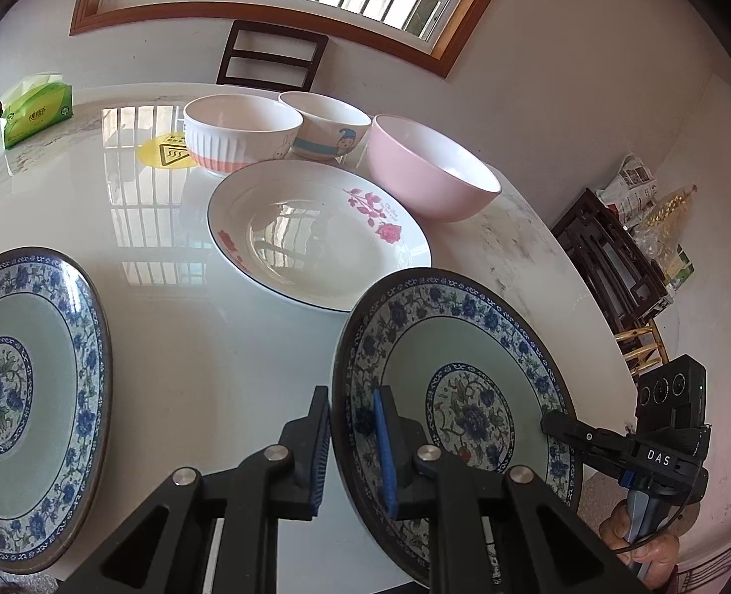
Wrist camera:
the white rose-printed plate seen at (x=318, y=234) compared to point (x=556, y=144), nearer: The white rose-printed plate seen at (x=318, y=234)
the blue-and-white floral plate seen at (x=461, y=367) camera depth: 7.2 inches
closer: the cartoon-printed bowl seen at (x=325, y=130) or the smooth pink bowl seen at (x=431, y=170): The smooth pink bowl
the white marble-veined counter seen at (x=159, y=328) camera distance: 5.6 inches
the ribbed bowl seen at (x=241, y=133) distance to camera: 7.8 inches
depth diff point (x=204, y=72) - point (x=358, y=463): 25.3 inches
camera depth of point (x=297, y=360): 6.6 inches
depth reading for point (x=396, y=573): 4.3 inches
